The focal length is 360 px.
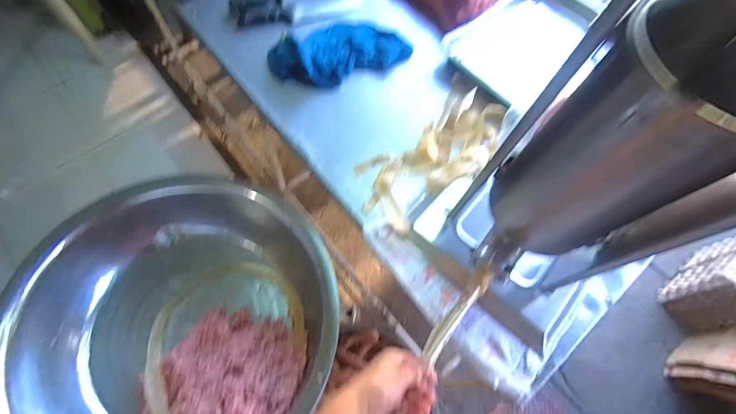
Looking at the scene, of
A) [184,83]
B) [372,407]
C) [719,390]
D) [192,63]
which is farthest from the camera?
[184,83]

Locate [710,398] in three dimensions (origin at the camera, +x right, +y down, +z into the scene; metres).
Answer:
(1.049, 0.588, 1.170)

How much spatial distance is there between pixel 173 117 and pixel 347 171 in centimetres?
108.7

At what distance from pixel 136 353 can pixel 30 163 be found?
1274 mm

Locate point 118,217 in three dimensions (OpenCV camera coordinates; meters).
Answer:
(-0.550, 0.022, 0.773)

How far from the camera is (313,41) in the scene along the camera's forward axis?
0.782m

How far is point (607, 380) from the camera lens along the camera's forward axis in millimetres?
1267

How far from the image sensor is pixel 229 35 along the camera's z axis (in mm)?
828

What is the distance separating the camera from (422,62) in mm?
844

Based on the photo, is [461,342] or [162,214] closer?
[461,342]

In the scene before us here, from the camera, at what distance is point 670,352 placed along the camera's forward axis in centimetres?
133.9

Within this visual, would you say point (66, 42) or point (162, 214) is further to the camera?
point (66, 42)

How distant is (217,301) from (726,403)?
1.479 m

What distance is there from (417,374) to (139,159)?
140.0 cm

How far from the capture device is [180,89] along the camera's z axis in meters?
1.604

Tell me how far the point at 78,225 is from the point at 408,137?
27.59 inches

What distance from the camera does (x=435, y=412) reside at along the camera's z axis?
3.430ft

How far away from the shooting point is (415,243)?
0.648 m

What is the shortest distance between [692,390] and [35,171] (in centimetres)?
258.0

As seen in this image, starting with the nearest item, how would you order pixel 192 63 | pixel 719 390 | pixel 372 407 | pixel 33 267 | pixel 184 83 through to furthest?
pixel 372 407 < pixel 33 267 < pixel 719 390 < pixel 192 63 < pixel 184 83

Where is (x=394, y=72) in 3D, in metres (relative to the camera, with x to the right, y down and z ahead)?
(0.060, -0.309, 0.832)

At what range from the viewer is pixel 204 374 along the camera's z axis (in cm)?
68.4

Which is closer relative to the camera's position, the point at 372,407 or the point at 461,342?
the point at 372,407
